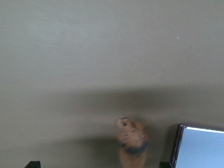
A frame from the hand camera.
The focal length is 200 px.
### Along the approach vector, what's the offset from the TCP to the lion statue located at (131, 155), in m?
0.048 m

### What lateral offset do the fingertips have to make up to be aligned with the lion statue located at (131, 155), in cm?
right by 3.0 cm

